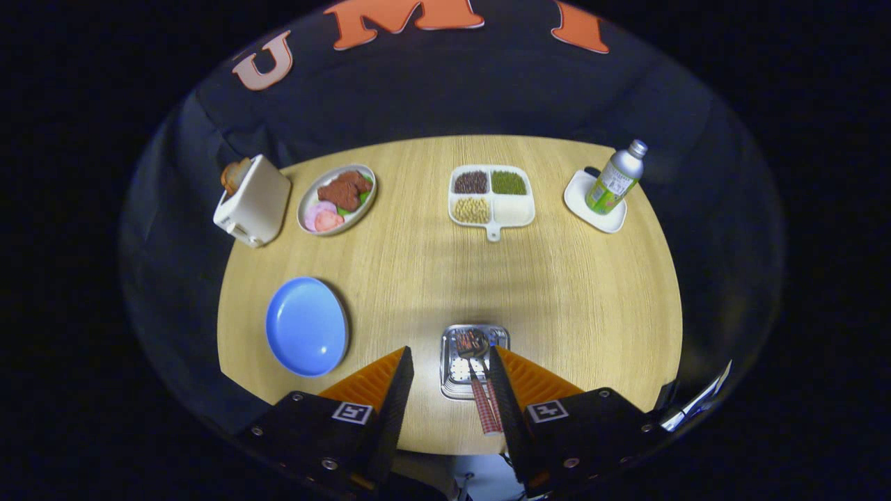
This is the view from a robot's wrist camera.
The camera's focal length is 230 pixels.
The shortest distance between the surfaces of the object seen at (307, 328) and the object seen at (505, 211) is 0.26 meters.
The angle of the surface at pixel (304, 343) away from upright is 84 degrees.
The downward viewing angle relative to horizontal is 65 degrees.
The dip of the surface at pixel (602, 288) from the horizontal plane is 0 degrees.
